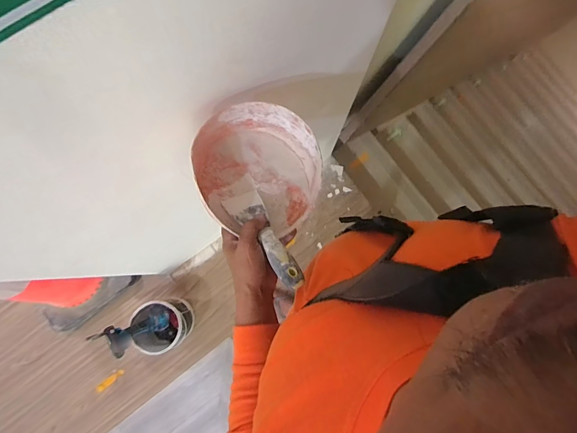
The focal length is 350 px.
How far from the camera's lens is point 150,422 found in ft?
4.574

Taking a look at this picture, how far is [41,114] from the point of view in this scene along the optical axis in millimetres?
913

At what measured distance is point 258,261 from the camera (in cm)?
49.0

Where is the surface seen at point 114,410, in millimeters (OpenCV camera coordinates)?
(-660, 741, 1373)

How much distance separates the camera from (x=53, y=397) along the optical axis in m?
1.356

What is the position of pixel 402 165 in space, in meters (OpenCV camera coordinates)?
(0.581, -0.258, 1.756)

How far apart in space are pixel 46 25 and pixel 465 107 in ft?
7.378

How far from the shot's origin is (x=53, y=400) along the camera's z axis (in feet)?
4.442

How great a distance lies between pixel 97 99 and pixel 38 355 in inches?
38.36

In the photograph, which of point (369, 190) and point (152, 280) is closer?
point (152, 280)

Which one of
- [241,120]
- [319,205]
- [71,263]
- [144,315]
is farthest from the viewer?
[319,205]

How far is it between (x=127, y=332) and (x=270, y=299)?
912 mm

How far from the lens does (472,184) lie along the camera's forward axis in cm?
199.4

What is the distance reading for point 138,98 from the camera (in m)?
1.154

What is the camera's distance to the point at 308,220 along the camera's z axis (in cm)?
145.6

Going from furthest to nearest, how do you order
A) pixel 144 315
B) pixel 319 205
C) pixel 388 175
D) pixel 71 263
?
pixel 388 175 → pixel 319 205 → pixel 144 315 → pixel 71 263

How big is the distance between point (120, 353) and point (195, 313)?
30.4 centimetres

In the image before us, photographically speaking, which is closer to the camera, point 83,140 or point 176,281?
point 83,140

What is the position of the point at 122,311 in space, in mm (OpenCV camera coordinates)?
(-623, 357, 1354)

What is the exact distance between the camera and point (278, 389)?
29.7 cm

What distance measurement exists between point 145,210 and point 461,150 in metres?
1.720

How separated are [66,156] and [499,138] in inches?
96.56

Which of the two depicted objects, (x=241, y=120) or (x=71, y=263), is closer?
(x=241, y=120)
